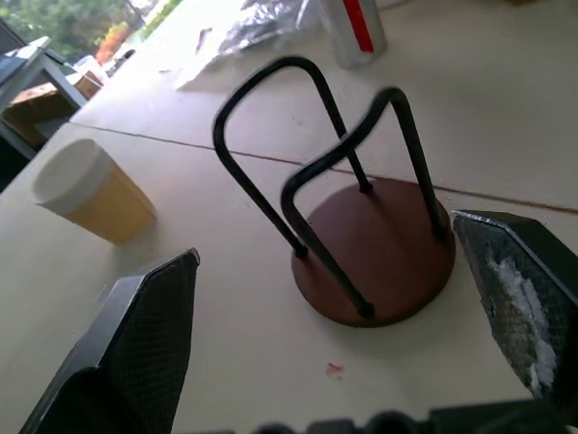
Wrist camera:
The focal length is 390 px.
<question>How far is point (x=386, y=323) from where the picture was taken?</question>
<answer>203 mm or so.</answer>
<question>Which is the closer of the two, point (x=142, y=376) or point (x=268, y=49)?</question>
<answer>Point (x=142, y=376) is in front.</answer>
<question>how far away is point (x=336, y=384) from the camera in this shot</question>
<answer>I'd say 196 mm.</answer>
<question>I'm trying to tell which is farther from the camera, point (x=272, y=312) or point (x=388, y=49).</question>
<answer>It's point (x=388, y=49).</answer>
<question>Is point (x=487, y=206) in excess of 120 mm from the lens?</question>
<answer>Yes</answer>
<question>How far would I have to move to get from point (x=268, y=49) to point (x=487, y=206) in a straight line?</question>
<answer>I get 346 mm.</answer>
